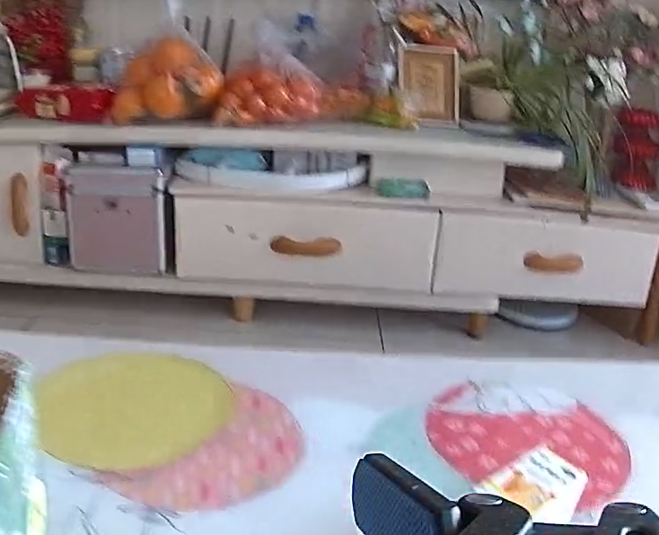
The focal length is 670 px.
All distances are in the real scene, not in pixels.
Find the distance between pixel (18, 17) and pixel (285, 240). A rough figure will do. Tell me briefly. Somewhere around 0.8 meters.
Given pixel (315, 124) and pixel (536, 435), return the one farther from the camera. Answer in a sentence. I think pixel (315, 124).
Let me check the distance from pixel (399, 255) to pixel (315, 124). A rough figure will do. Tell me briefly. About 0.3 meters, straight-line.
depth of pixel (285, 240)
A rough figure will do. Tell me briefly. Somewhere near 1.3 meters.
Pixel (57, 143) — depth? A rough figure will do. Answer in a sentence. Its depth is about 1.2 meters.
